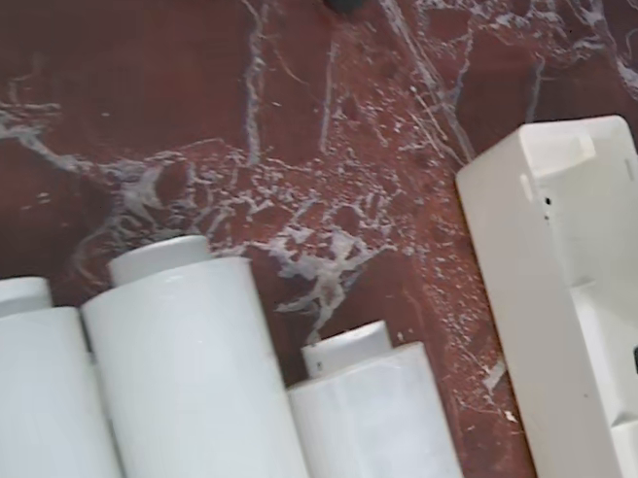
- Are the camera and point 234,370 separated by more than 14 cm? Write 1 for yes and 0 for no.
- 1
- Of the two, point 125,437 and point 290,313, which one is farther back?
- point 290,313
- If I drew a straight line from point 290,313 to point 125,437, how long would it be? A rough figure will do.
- 10 cm
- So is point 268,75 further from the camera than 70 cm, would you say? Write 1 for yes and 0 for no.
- 0
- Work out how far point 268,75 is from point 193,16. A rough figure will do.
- 5 cm
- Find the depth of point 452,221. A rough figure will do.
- 39 cm
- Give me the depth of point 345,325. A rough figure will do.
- 34 cm
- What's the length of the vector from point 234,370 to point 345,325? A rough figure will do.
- 10 cm
